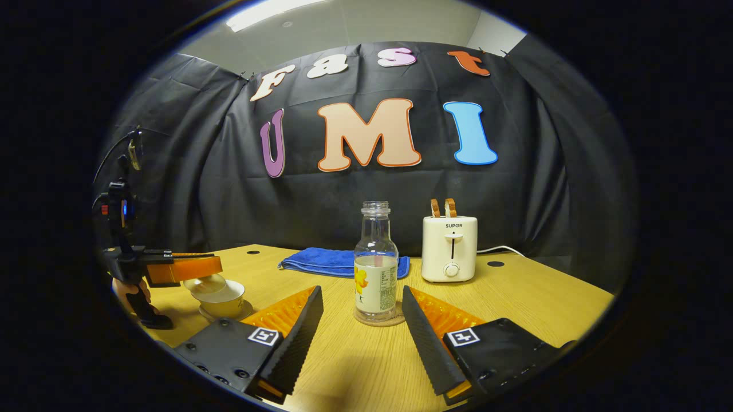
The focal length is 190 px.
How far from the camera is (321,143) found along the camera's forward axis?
0.64 m

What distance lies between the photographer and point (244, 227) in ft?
2.41

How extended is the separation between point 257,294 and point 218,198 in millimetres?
830

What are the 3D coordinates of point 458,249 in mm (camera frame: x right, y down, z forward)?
(185, 90, 329)

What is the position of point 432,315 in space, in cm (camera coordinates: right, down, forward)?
(4.1, 7.5, 9.2)

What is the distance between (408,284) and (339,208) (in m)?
0.38

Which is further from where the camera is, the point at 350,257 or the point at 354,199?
the point at 354,199

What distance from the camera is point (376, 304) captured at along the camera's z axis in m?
0.21

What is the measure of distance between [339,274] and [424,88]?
78.6cm

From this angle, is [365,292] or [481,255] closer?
[365,292]

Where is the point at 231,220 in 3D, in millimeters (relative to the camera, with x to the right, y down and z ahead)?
(-705, 55, 754)

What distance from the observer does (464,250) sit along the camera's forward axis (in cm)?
32.5

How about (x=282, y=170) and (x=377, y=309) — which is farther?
(x=282, y=170)

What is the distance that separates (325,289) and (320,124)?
652 millimetres

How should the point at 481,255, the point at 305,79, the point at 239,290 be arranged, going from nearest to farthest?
the point at 239,290 → the point at 481,255 → the point at 305,79

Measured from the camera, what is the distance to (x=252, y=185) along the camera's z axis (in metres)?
0.71

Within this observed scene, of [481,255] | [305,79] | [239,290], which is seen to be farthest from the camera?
[305,79]

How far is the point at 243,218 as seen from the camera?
733mm

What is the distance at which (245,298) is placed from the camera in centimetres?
24.9

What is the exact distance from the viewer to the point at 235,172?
0.73m

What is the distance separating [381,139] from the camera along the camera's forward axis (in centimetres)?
58.5

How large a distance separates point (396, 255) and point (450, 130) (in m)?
0.55

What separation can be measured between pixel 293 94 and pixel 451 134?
29.26 inches
